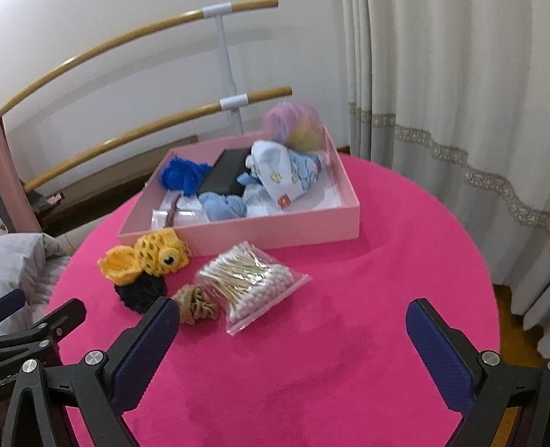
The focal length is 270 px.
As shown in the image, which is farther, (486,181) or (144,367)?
(486,181)

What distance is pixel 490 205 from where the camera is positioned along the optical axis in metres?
0.829

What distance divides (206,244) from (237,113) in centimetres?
112.2

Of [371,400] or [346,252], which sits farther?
[346,252]

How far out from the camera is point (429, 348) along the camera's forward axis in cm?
8.1

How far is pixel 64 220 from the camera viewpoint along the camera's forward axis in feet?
3.966

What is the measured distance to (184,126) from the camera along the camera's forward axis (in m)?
1.461

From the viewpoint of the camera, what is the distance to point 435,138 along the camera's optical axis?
1009mm

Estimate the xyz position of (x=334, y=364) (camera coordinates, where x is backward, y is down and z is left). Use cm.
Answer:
(-19.4, 11.5, -4.7)

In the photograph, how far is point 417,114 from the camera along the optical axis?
3.552ft

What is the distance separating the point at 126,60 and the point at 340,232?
1490mm

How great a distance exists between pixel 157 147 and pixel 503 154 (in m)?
1.728

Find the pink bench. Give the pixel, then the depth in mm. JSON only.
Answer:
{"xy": [337, 379], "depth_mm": 184}

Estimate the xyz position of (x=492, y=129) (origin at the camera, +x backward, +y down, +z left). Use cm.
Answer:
(-68.0, -33.5, -75.8)

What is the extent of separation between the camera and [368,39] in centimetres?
108.8

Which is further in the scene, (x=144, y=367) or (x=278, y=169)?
(x=278, y=169)

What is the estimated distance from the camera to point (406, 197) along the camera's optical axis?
0.341m

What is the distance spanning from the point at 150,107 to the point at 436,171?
1530mm
